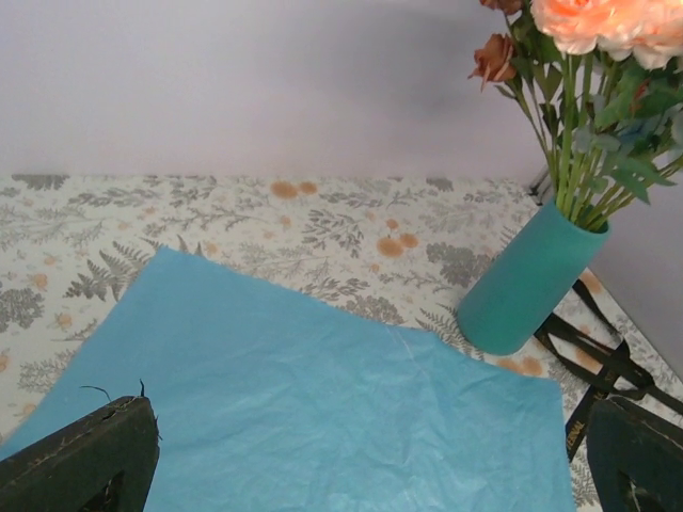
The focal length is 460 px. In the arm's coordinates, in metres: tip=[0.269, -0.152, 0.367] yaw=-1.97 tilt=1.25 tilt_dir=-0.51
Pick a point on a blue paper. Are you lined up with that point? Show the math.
Blue paper: pixel (327, 411)
Where the gripper would land if it went straight down: below the picture
Offset right in the picture ≈ 0.069 m
Offset up in the picture ≈ 0.186 m
Picture right, in the arm's axes = (cos(yaw), sin(yaw)) = (cos(-1.97), sin(-1.97)) = (-0.389, -0.921)
Picture up, in the arm's axes = (-sin(yaw), cos(yaw)) = (0.921, -0.389)
Move = offset right × picture right + offset up × picture up = 0.069 × (-0.389, -0.921) + 0.186 × (0.921, -0.389) = (0.144, -0.136) m
Target = tip + move = (0.269, -0.152) + (0.144, -0.136) = (0.413, -0.288) m
Distance to move = √(0.144² + (-0.136)²) = 0.198 m
Lined up (within 0.02 m)? 0.198 ≥ 0.02, so no
